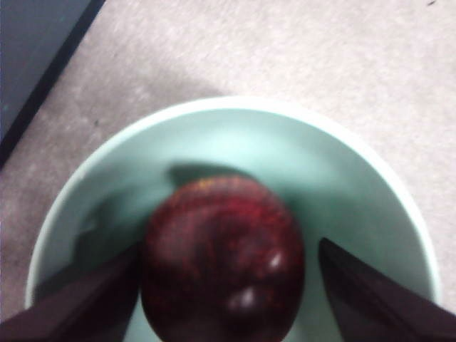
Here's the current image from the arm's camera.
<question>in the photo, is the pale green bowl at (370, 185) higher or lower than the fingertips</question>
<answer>higher</answer>
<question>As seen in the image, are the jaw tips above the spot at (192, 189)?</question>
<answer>nope</answer>
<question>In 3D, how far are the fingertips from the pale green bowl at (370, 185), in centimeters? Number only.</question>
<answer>5</answer>
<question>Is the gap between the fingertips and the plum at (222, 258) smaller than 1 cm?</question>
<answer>nope</answer>
